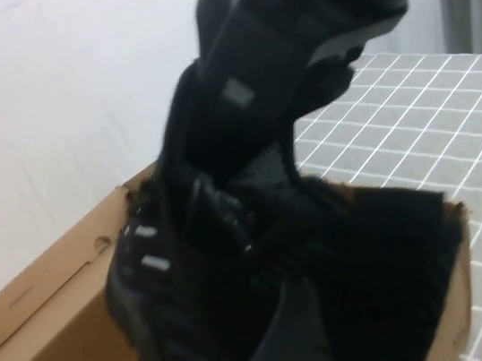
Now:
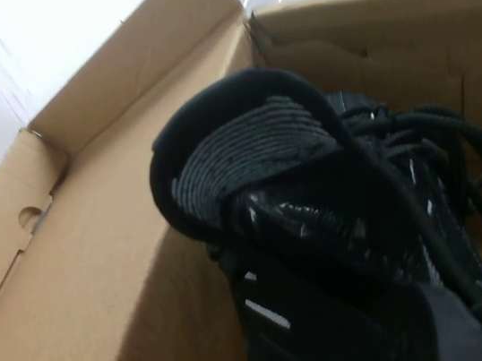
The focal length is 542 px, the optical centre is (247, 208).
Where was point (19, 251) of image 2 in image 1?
[87, 262]
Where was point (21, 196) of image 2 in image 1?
[101, 228]
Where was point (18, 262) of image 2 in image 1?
[84, 268]
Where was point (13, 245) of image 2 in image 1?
[85, 257]
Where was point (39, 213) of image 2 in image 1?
[109, 242]
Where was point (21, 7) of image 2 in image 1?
[144, 112]
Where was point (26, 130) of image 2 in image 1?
[120, 188]
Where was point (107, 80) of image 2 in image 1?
hidden
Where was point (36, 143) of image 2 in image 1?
[123, 198]
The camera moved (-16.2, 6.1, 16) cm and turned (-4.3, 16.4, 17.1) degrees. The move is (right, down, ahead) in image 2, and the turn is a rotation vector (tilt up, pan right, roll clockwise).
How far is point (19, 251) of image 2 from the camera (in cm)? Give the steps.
Same point in image 1: (87, 262)
Lens distortion: small
Corrected for the turn = (87, 262) rotated by (4.3, -16.4, -17.1) degrees = (-77, 301)
Parallax in x = -77 - 19 = -96 px
Pixels from centre = -77 - 247 = -324 px
Depth = (focal length · move right - pixels from centre · move ahead) / parallax = (542 · (-16.2) - (-324) · 16) / (-96) = (-8780.4 - (-5184)) / (-96) = -3596.4 / (-96) = 37.5 cm
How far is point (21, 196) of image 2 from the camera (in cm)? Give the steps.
Same point in image 1: (101, 228)
Lens distortion: small
Corrected for the turn = (101, 228) rotated by (4.3, -16.4, -17.1) degrees = (-73, 260)
Parallax in x = -73 - 21 = -94 px
Pixels from centre = -73 - 247 = -320 px
Depth = (focal length · move right - pixels from centre · move ahead) / parallax = (542 · (-16.2) - (-320) · 16) / (-94) = (-8780.4 - (-5120)) / (-94) = -3660.4 / (-94) = 38.9 cm
